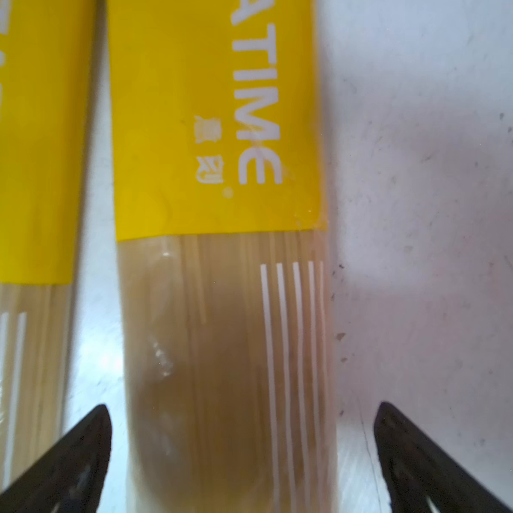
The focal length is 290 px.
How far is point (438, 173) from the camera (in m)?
0.121
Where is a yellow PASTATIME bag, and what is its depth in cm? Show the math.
Location: (216, 104)
Edges: (114, 121), (316, 109)
Apparent span = √((316 − 114)² + (121 − 109)²) = 202 px
Real span ≈ 7.3 cm
Depth = focal length × real span ÷ apparent span = 290 × 7.3 ÷ 202 = 10.5 cm
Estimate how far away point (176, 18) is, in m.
0.101
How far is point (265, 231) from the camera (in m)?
0.103
